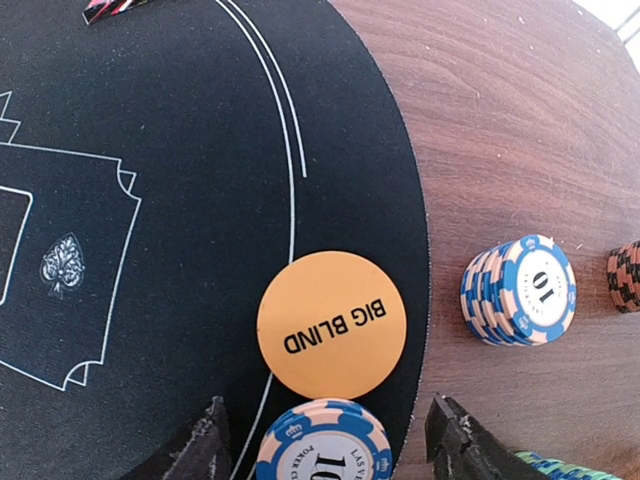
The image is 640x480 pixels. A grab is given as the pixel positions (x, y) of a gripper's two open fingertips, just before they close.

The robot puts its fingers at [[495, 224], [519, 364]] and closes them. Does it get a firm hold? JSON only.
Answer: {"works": true}

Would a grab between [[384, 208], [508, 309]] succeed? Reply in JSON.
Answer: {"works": false, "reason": "finger_hits_object"}

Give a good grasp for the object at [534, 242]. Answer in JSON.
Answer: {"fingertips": [[495, 219], [520, 369]]}

